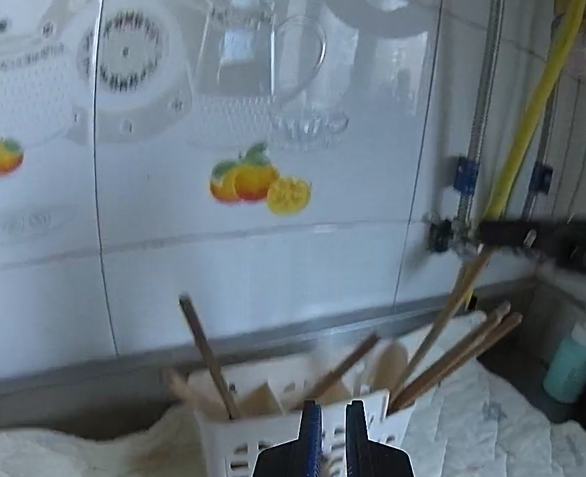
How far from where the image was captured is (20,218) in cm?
28.8

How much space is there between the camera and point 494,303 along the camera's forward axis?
56.8 cm

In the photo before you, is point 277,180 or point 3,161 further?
point 277,180

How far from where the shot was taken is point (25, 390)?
306mm

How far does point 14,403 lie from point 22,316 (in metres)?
0.084

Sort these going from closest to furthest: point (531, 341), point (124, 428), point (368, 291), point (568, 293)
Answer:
point (124, 428), point (368, 291), point (568, 293), point (531, 341)

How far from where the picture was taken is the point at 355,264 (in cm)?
45.8

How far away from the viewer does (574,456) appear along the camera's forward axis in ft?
1.198

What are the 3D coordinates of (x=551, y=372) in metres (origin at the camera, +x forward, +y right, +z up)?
(0.513, 0.393, -0.191)

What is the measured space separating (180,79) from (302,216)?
17.7 cm

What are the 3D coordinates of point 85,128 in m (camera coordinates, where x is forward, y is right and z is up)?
(0.293, -0.165, 0.092)

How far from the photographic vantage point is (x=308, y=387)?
0.352 m

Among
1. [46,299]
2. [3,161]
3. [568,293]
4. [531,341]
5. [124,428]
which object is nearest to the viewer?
[3,161]

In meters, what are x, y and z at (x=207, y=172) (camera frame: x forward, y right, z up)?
(0.352, -0.075, 0.058)

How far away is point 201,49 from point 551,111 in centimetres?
43.8

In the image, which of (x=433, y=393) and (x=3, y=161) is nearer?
(x=3, y=161)

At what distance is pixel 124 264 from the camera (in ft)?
1.128

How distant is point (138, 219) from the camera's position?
0.338 metres

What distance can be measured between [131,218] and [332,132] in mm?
201

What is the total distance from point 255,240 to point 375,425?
20.2 centimetres

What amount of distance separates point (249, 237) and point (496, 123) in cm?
34.8

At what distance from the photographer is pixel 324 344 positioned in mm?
444

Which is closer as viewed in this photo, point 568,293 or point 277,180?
point 277,180
